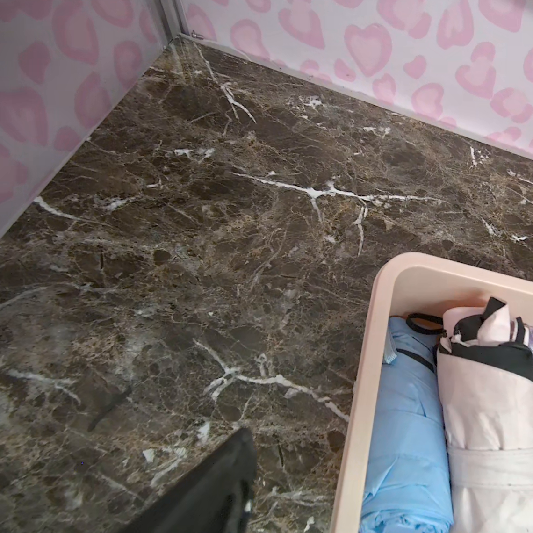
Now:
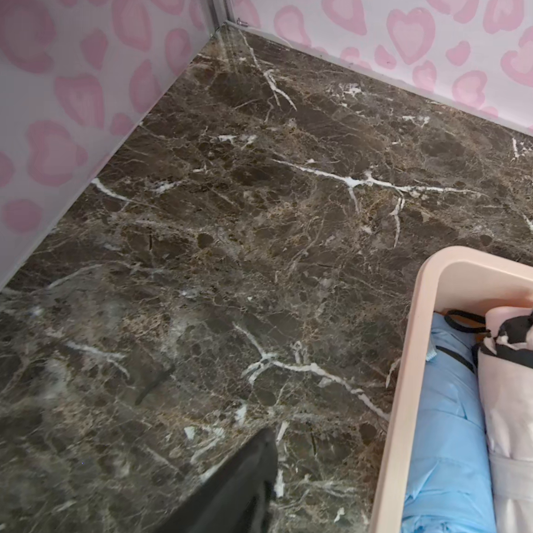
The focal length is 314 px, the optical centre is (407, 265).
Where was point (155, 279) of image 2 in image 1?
[107, 299]
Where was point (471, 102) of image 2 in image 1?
[431, 112]
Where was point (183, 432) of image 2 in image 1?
[141, 455]
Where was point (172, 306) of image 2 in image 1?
[127, 326]
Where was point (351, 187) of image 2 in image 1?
[313, 198]
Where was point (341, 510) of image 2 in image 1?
[311, 519]
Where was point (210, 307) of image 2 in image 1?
[168, 325]
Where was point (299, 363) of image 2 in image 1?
[264, 375]
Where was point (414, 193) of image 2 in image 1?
[377, 202]
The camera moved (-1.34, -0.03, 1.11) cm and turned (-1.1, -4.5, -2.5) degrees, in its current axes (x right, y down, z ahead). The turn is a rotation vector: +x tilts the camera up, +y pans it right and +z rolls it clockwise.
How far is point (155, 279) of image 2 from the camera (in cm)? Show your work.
Same point in image 1: (107, 299)
Lens distortion: small
Corrected for the turn = (107, 299) rotated by (1.1, 4.5, 2.5) degrees = (150, 279)
Disparity in x = 150 - 155 = -5 px, too small to triangulate
Estimated depth ≈ 30.8 cm
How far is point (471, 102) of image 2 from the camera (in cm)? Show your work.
Same point in image 1: (431, 112)
Lens distortion: small, but non-square pixels can throw off triangulation
Estimated depth ≈ 52.3 cm
